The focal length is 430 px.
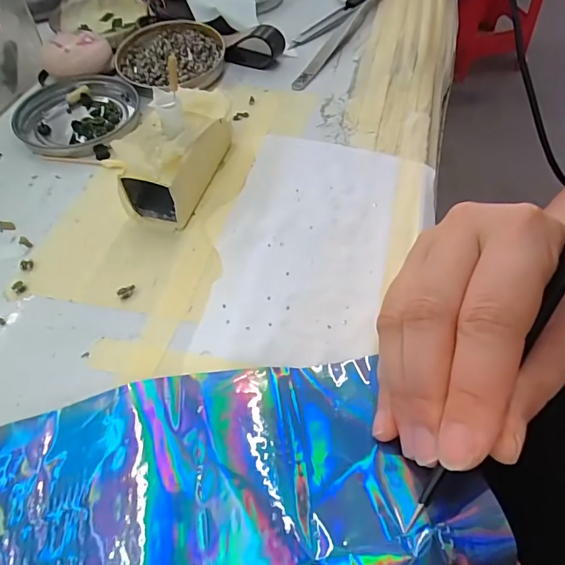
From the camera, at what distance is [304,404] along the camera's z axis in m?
0.169

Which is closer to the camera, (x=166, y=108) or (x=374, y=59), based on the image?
(x=166, y=108)

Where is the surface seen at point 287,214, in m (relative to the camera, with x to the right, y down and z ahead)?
(0.003, -0.037, 0.240)

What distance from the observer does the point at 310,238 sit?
229 mm

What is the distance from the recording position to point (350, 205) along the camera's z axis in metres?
0.241

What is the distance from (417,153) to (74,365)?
0.732 feet

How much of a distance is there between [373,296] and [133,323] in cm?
11.4

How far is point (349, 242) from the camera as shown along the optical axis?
0.227 metres

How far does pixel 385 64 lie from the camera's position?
32.0 cm

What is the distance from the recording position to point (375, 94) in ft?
0.992

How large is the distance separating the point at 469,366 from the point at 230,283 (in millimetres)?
119

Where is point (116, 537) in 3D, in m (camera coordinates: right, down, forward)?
(-0.053, 0.082, 0.139)

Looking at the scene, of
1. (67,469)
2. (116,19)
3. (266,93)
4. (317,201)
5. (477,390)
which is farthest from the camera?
(116,19)

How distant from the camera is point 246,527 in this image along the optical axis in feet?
0.442

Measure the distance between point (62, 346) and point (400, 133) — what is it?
0.758 ft

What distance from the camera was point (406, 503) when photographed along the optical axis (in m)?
0.146

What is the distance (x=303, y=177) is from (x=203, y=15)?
0.180 meters

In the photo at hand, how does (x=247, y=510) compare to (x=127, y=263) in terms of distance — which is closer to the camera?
(x=247, y=510)

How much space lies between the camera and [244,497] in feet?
0.462

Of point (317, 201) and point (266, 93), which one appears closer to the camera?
point (317, 201)

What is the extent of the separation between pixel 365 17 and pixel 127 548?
1.314 ft

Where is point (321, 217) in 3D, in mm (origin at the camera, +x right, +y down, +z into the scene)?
(22, -36, 238)

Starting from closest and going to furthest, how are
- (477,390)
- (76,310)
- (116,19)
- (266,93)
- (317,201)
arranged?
(477,390) < (76,310) < (317,201) < (266,93) < (116,19)
